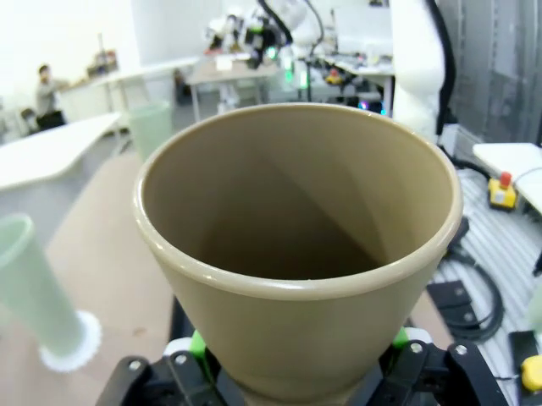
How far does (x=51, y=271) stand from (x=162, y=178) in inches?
11.05

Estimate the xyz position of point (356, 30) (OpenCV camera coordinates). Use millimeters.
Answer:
(609, -1266, 1895)

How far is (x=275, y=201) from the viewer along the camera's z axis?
130 millimetres

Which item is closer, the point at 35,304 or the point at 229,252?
the point at 229,252

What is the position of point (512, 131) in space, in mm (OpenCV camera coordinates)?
(2550, -801, 2468)

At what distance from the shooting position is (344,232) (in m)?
0.132

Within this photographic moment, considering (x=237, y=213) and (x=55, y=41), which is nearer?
(x=237, y=213)

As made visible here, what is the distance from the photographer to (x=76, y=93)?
295.4 cm

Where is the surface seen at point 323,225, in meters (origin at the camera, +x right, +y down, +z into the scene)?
(0.023, 0.008, 0.135)

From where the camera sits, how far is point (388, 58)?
2.066 m

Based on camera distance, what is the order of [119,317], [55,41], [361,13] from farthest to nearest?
[55,41], [361,13], [119,317]

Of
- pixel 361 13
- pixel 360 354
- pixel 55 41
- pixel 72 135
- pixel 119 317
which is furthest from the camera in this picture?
pixel 55 41

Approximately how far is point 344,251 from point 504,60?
3.592 meters

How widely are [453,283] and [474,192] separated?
42.0 cm

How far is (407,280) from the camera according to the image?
6.1 centimetres

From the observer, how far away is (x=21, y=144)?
1.129 m

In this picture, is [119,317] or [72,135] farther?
[72,135]

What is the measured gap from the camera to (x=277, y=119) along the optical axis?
0.373 ft

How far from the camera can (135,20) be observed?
2848 mm

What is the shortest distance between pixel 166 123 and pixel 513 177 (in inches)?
36.58

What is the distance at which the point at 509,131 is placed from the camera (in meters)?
2.522

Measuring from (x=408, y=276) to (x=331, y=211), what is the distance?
70 millimetres

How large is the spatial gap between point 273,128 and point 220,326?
0.075 m
